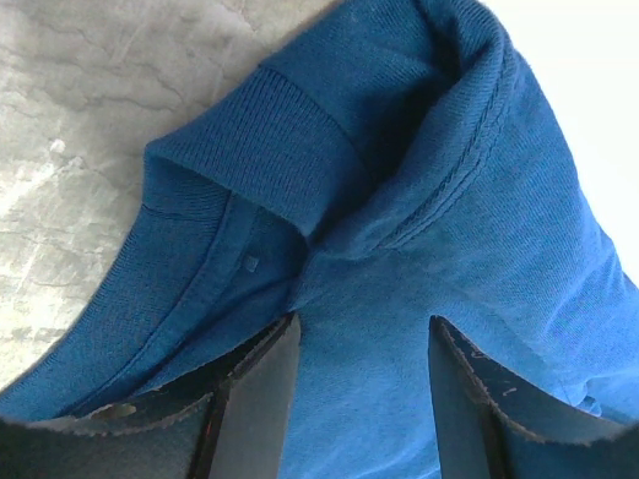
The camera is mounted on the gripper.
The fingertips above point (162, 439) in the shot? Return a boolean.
True
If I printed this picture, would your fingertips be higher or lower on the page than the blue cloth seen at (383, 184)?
Lower
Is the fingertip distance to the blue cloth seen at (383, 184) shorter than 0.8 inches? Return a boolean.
False
